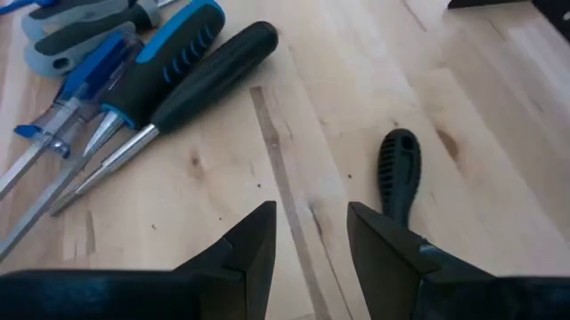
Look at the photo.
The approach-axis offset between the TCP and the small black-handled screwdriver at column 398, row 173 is 0.07 m.
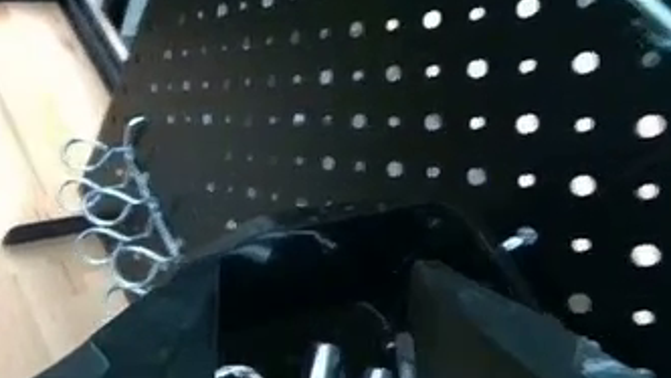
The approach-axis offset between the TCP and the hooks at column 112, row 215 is 0.29 m.
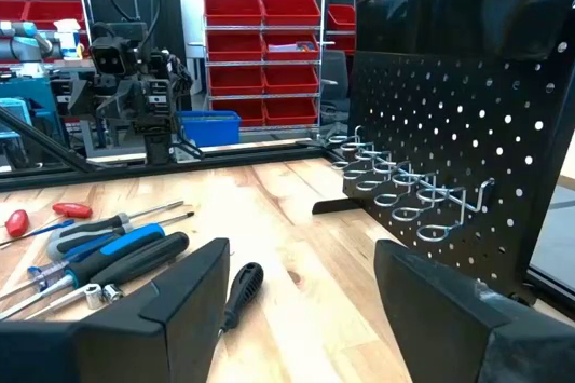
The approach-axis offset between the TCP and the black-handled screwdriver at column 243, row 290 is 0.19 m.
